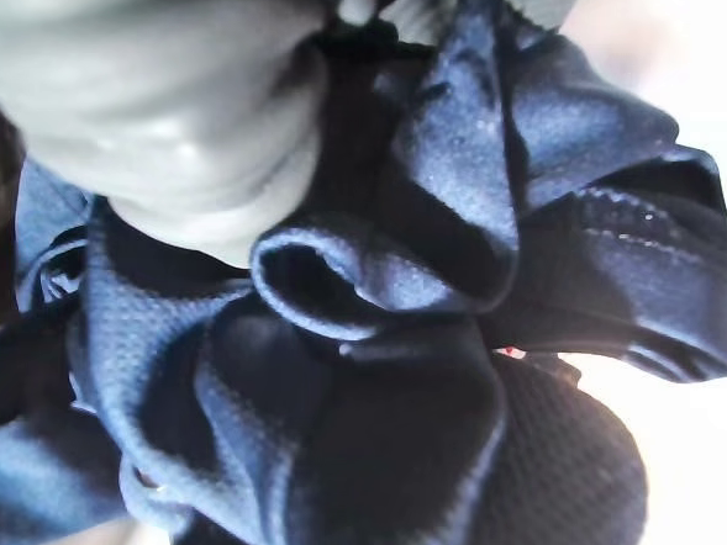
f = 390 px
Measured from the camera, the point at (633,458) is 6.5 cm away.
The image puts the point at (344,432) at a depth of 6.3 cm.
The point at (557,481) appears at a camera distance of 6.0 cm.
